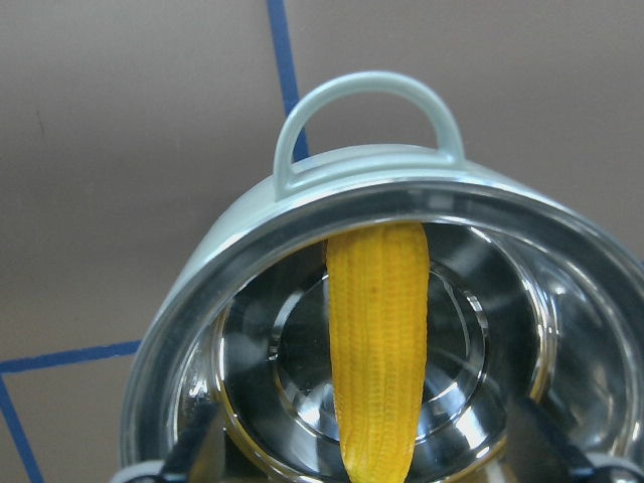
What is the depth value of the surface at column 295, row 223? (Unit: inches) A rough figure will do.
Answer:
6 in
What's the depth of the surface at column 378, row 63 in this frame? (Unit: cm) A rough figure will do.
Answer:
27 cm
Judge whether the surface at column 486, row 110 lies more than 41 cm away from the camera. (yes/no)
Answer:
no
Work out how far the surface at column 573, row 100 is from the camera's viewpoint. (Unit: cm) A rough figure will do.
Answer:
28 cm
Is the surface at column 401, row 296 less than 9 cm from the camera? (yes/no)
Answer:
no
